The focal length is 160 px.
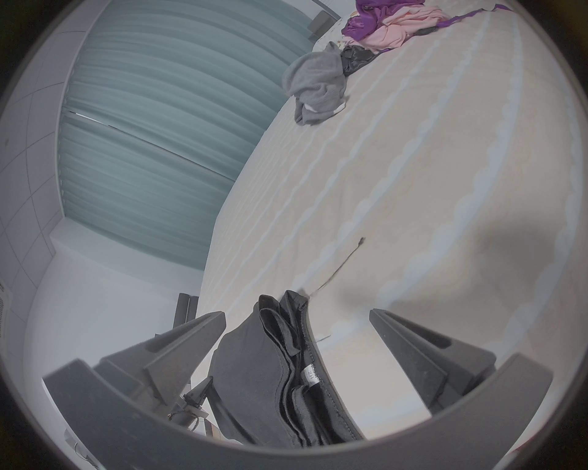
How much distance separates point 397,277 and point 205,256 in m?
2.483

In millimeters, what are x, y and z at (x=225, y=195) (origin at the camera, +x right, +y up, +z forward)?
(-739, 434, 1617)

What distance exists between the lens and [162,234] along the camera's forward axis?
1730mm

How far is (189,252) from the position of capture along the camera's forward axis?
6.650 ft

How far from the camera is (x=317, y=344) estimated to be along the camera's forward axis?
13.7cm

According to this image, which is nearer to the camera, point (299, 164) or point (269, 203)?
point (299, 164)

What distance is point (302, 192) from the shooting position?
0.260 m

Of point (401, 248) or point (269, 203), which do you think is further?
point (269, 203)

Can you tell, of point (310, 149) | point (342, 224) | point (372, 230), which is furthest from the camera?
point (310, 149)

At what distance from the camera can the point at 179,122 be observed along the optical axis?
3.364ft

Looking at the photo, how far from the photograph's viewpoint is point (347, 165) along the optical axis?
7.57 inches

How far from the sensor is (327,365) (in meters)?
0.119

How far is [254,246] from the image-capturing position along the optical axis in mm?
350

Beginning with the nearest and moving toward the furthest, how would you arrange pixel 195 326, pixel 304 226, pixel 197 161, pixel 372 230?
pixel 195 326 → pixel 372 230 → pixel 304 226 → pixel 197 161

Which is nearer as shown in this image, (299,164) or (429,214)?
(429,214)

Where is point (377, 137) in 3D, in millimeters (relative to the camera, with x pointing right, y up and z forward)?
(102, 120, 161)

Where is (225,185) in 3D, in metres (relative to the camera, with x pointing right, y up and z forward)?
(-0.716, 0.525, 1.545)

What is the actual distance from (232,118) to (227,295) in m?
1.434

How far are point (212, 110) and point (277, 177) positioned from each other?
130.0 centimetres

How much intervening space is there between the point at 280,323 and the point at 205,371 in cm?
49.2

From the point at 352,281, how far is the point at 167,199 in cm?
201.9

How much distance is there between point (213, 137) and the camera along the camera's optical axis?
1.205 m

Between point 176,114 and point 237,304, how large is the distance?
1.631 m
